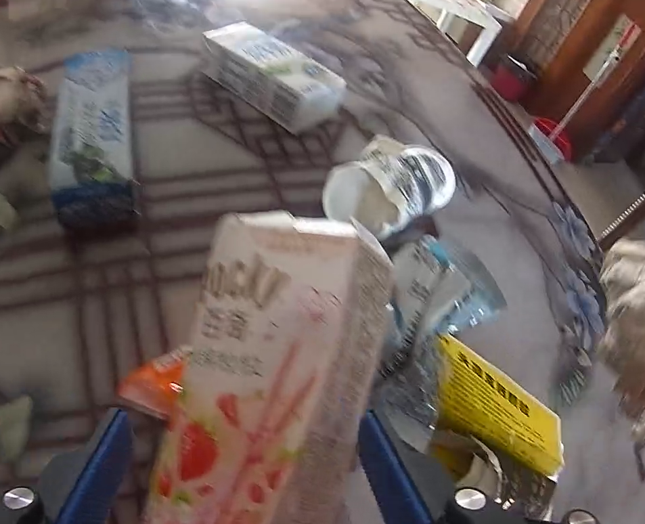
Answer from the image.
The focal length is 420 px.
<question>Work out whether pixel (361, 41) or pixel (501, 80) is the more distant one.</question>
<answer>pixel (501, 80)</answer>
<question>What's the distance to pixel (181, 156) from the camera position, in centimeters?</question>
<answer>26.6cm</answer>
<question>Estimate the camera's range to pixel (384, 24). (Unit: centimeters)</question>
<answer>48.7cm</answer>
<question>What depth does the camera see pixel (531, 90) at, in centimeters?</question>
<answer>214.5cm</answer>
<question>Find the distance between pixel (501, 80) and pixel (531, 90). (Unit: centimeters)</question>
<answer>20.6cm</answer>
